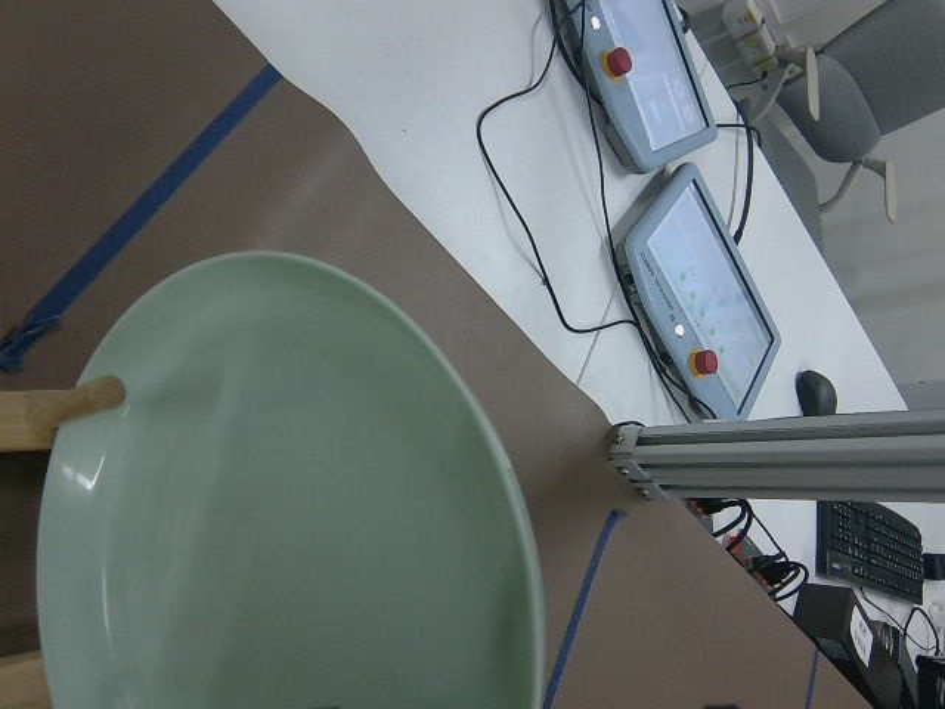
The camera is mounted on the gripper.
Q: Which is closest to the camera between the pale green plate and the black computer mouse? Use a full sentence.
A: Between the pale green plate and the black computer mouse, the one more in the foreground is the pale green plate.
